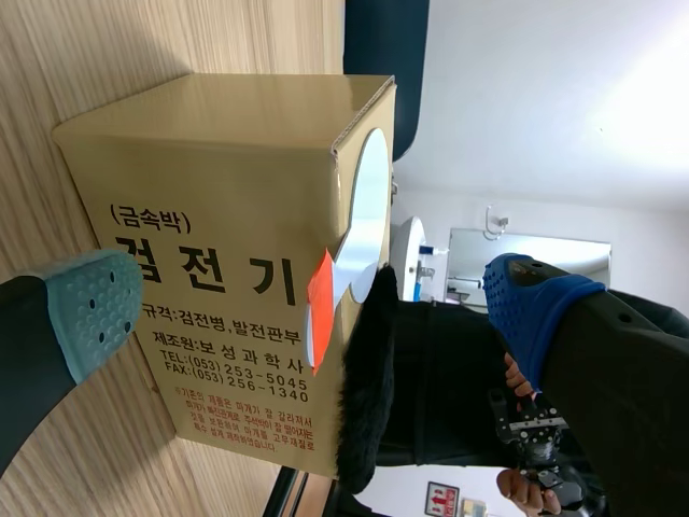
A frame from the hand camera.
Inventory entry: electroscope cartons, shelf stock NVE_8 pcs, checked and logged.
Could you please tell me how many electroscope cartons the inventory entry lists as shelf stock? The inventory entry lists NVE_8 pcs of electroscope cartons as shelf stock.
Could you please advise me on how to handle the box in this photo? Please grip it gently by its sides and keep it steady, as squeezing too hard could dent the cardboard.
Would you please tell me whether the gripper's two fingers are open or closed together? The two fingers are open, with a wide gap between them.
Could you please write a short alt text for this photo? A brown box printed with Korean text sits on a wood-grain surface between two gripper fingers, with a person in dark clothing nearby.
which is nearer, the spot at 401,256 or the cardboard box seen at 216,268 cardboard box seen at 216,268
